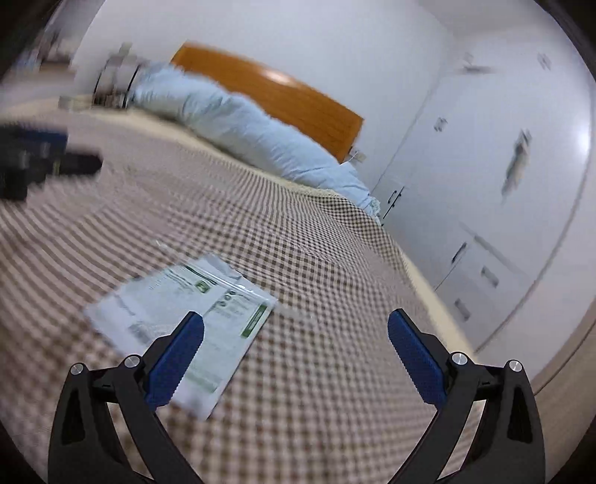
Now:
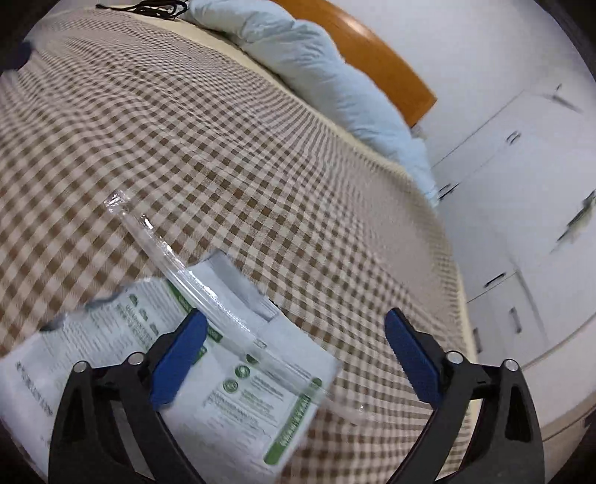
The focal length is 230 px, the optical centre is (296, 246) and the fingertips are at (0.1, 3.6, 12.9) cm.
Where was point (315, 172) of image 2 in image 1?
[256, 213]
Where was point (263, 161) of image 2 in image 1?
[221, 212]
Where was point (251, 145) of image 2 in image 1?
[212, 205]
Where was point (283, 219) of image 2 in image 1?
[244, 241]
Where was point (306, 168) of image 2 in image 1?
[249, 211]
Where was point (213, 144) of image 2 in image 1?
[191, 209]
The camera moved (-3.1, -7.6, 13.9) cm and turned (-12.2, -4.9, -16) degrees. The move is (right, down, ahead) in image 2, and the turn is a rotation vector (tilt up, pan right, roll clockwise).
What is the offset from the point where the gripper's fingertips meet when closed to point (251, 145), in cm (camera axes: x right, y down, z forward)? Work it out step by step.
In image 1: (212, 205)
Lens distortion: too large to triangulate
Depth by eye ~ 21.0 cm
Right of the camera ~ -4.4 cm
Down from the camera ~ -10.0 cm
From the fingertips = (right, down, depth) - fingertips = (-4.4, -10.0, 21.0) - (0.1, 3.6, 12.9) = (-4.5, -13.6, 8.1) cm
Between the fingers? no
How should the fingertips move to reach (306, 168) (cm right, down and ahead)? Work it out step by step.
In image 1: (249, 211)
Lens distortion: too large to triangulate
Depth by eye ~ 25.8 cm
Right of the camera ~ 1.2 cm
Down from the camera ~ -9.2 cm
From the fingertips = (right, down, depth) - fingertips = (1.2, -9.2, 25.8) - (0.1, 3.6, 12.9) = (1.1, -12.8, 12.9) cm
Between the fingers? no
